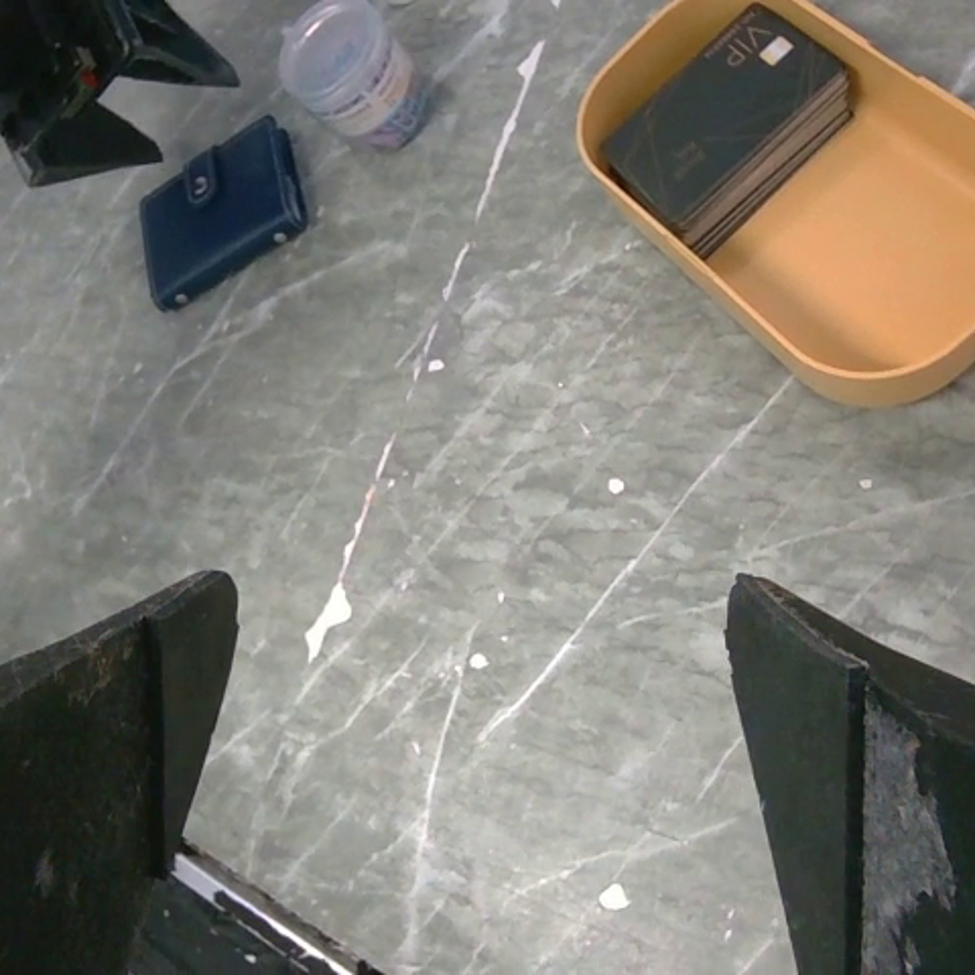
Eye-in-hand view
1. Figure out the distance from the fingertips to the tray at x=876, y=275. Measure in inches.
I'd put it at 10.2 inches.
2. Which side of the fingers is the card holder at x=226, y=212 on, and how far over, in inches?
6.2 inches left, more or less.
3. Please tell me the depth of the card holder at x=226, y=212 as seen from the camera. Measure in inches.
About 19.3 inches from the camera.
